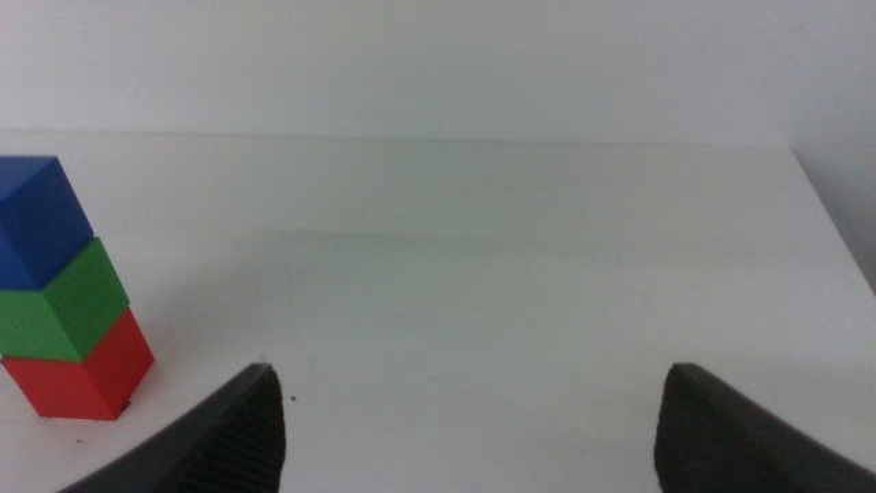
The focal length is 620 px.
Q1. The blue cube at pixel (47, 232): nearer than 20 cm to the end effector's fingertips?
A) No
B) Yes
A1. A

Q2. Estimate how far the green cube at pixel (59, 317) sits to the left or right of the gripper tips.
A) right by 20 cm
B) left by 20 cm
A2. B

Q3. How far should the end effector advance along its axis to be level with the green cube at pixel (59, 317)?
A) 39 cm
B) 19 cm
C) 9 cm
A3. B

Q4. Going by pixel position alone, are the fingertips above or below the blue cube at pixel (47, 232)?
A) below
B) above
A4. A

